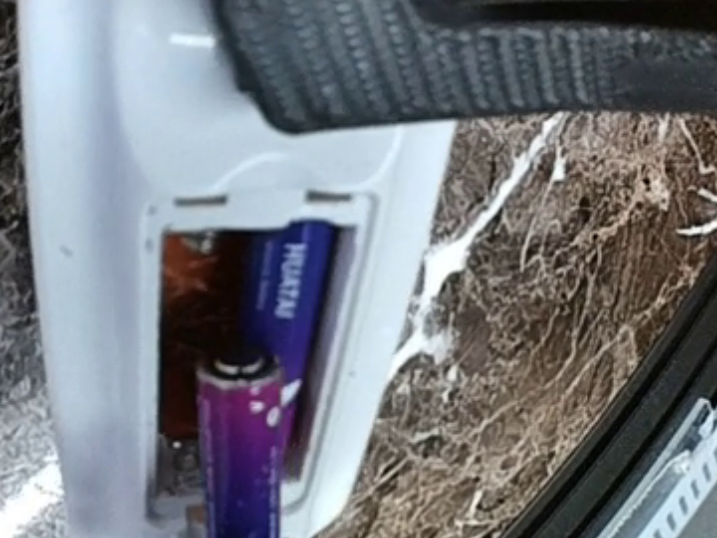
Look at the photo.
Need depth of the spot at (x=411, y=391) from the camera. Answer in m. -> 0.217 meters.
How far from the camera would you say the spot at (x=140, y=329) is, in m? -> 0.073 meters.
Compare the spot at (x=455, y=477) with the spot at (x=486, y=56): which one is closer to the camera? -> The spot at (x=486, y=56).
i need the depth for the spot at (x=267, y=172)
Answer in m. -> 0.066 meters.
